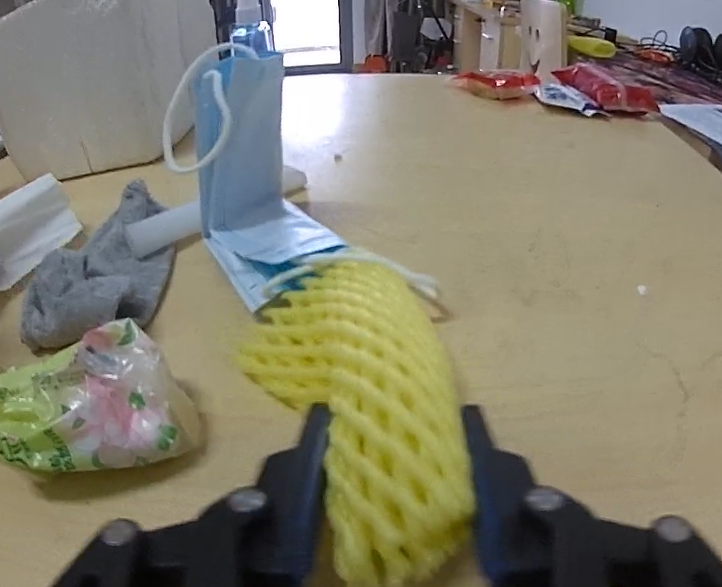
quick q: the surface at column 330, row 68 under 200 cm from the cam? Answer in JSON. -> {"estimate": false}
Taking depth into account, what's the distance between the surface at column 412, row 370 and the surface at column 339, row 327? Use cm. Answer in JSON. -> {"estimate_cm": 2.9}
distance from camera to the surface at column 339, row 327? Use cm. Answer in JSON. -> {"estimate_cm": 13.2}
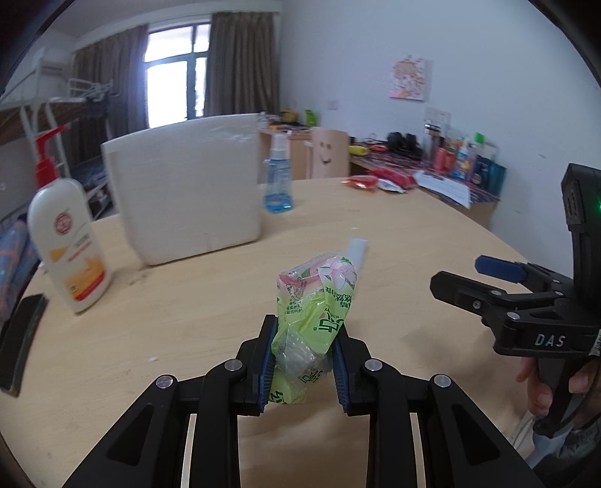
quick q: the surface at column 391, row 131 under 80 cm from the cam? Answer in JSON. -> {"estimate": false}
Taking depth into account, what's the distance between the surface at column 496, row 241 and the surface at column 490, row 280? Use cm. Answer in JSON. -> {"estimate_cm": 18.8}
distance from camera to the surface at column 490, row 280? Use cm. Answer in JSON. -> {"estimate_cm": 25.5}
